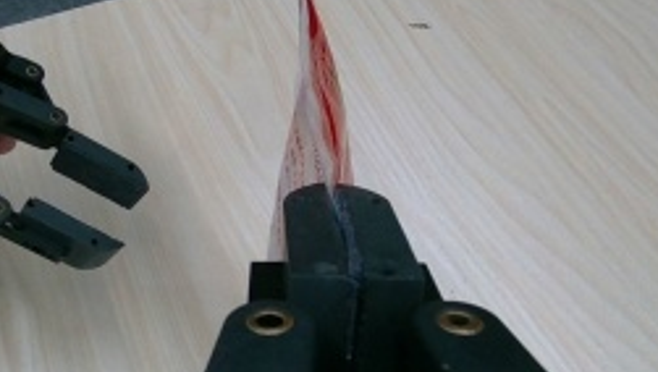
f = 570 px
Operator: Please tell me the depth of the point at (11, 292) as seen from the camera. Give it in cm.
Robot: 27.8 centimeters.
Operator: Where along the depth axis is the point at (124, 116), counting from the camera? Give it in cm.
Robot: 34.5 centimeters.
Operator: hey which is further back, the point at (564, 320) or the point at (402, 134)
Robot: The point at (402, 134).
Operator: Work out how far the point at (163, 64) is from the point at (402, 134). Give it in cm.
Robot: 16.2 centimeters.
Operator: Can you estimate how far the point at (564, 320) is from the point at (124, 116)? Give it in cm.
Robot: 27.7 centimeters.
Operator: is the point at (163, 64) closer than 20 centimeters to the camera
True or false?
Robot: False.
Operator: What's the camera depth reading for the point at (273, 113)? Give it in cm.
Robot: 35.7 centimeters.
